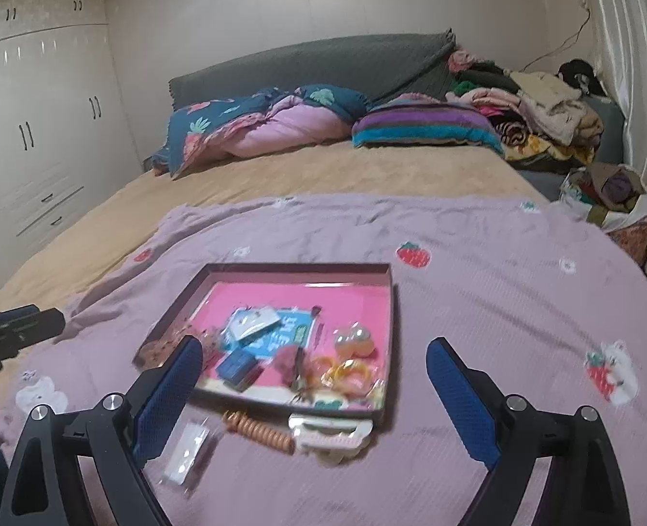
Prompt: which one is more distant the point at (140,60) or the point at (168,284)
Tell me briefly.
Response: The point at (140,60) is more distant.

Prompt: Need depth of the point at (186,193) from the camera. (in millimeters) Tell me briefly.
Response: Estimated at 1014 millimeters.

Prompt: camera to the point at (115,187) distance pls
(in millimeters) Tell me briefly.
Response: About 2179 millimeters.

